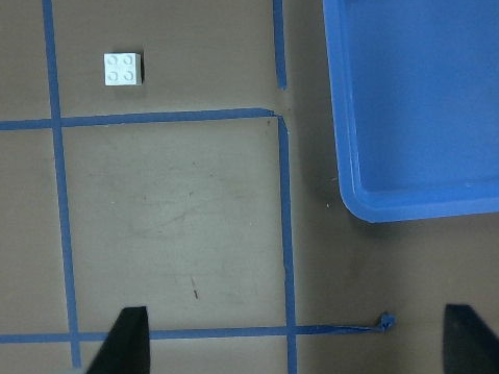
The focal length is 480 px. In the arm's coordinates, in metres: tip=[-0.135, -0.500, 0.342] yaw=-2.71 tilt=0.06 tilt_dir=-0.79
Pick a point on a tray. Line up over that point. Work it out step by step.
Tray: pixel (460, 36)
Where the gripper would land: (282, 172)
Gap right in the picture ≈ 0.184 m
Gap up in the picture ≈ 0.138 m
Picture right, in the arm's axes = (cos(yaw), sin(yaw)) = (cos(-2.71), sin(-2.71)) = (-0.908, -0.418)
Picture up, in the arm's axes = (-sin(yaw), cos(yaw)) = (0.418, -0.908)
Move = gap right × picture right + gap up × picture up = 0.184 × (-0.908, -0.418) + 0.138 × (0.418, -0.908) = (-0.109, -0.202) m
New position = tip + move = (-0.135, -0.500) + (-0.109, -0.202) = (-0.244, -0.702) m
Length of the move = √((-0.109)² + (-0.202)²) = 0.230 m
Already lined up (within 0.02 m)? 0.230 ≥ 0.02, so no
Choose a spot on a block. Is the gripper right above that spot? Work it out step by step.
Block: pixel (123, 68)
Where the gripper would land: (282, 172)
Gap right in the picture ≈ -0.162 m
Gap up in the picture ≈ 0.112 m
Picture right, in the arm's axes = (cos(yaw), sin(yaw)) = (cos(-2.71), sin(-2.71)) = (-0.908, -0.418)
Picture up, in the arm's axes = (-sin(yaw), cos(yaw)) = (0.418, -0.908)
Move = gap right × picture right + gap up × picture up = -0.162 × (-0.908, -0.418) + 0.112 × (0.418, -0.908) = (0.194, -0.034) m
New position = tip + move = (-0.135, -0.500) + (0.194, -0.034) = (0.059, -0.534) m
Length of the move = √(0.194² + (-0.034)²) = 0.197 m
Lined up (within 0.02 m)? 0.197 ≥ 0.02, so no
